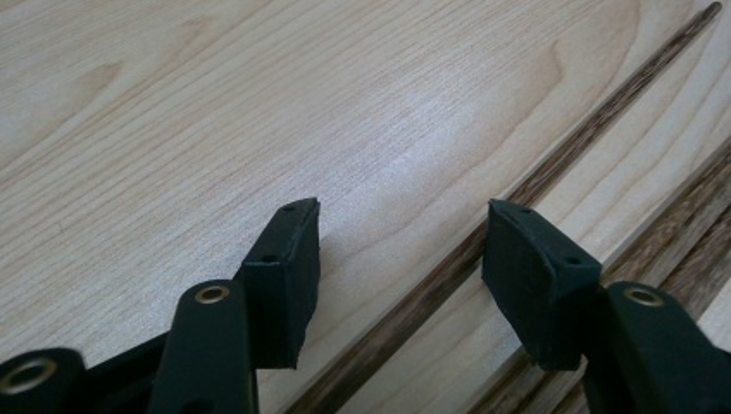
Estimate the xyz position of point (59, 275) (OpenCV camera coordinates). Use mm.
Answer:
(-87, 19, 106)

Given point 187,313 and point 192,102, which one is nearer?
point 187,313

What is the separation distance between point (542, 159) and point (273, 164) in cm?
8.8

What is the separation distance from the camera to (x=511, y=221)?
8.3cm

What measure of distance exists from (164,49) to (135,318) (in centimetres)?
9.7

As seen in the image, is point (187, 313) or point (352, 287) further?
point (352, 287)

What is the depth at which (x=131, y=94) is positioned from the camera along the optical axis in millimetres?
130

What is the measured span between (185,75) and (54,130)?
0.150 feet

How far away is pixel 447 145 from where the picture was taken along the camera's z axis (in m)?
0.12

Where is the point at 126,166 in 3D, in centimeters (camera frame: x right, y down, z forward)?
(-7.7, -1.3, 11.9)

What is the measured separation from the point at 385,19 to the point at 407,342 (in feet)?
0.39

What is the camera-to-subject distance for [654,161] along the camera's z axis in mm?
124

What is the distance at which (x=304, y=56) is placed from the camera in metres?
0.14

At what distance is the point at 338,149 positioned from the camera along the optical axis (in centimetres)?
12.4

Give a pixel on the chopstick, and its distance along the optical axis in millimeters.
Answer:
[552,169], 122 millimeters

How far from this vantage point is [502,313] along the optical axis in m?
0.10

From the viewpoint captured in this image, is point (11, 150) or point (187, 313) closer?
point (187, 313)

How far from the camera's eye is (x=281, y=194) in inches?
4.60
